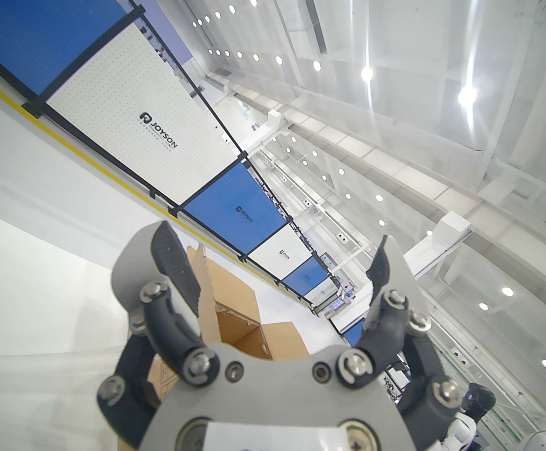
From the camera's viewpoint, is pixel [223, 74] closer in than pixel [310, 69]? Return a boolean.

false

How far off is pixel [335, 305] from whoever took this picture?

The depth is 7.60 m.

From where the camera stands, is pixel [89, 71] or pixel [425, 54] closer?

Pixel [89, 71] is nearer.

How far does pixel [499, 167] lie from the point of view of this shot?

Its depth is about 6.81 m.

At what distance from the camera does pixel [362, 199] appear?

I'd estimate 9.81 m.

Please determine how far apart pixel [335, 305] and pixel [89, 71] are.

8.28 m or so.

